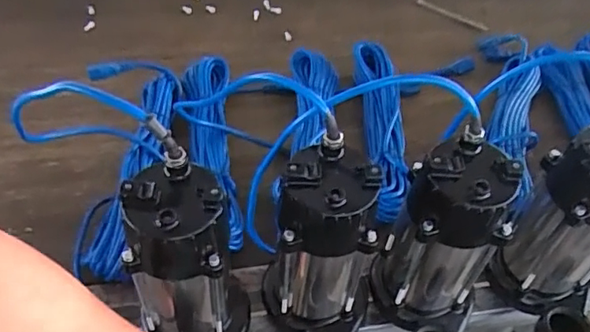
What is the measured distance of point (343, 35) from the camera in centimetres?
112.4

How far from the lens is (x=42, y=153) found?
809 millimetres

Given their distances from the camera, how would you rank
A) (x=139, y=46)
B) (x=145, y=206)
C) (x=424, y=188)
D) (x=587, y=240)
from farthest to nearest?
(x=139, y=46) → (x=587, y=240) → (x=424, y=188) → (x=145, y=206)

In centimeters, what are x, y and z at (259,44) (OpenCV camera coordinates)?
(-6.8, -23.2, 107.5)

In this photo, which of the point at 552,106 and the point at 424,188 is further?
the point at 552,106

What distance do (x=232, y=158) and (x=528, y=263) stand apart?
43.2cm

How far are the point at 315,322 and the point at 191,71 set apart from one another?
49.2cm

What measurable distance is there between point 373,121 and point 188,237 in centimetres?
44.4

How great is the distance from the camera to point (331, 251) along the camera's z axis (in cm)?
50.8

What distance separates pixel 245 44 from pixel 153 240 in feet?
2.28

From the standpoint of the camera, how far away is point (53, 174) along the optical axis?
79.2cm

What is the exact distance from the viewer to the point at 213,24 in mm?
1085

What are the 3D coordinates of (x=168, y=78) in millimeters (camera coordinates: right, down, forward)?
(-197, -135, 863)

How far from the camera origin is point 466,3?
1254 millimetres

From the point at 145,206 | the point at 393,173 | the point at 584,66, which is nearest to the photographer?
the point at 145,206

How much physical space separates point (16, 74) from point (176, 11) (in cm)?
33.1

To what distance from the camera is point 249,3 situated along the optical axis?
3.611 feet

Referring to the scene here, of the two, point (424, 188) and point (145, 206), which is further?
point (424, 188)

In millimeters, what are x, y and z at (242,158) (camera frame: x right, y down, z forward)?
(-80, -10, 836)

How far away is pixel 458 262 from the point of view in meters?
0.61

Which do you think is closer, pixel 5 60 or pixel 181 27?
pixel 5 60

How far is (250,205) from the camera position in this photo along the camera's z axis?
0.62 m

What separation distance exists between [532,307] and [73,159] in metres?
0.66
